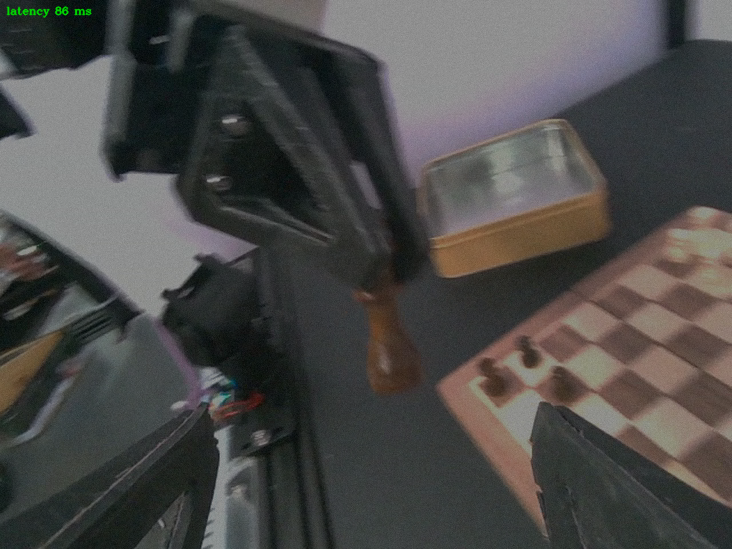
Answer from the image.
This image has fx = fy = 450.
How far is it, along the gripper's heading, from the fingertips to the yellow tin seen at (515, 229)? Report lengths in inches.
Approx. 14.0 inches.
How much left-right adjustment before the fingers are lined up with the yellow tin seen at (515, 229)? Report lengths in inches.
Close to 5.7 inches right.
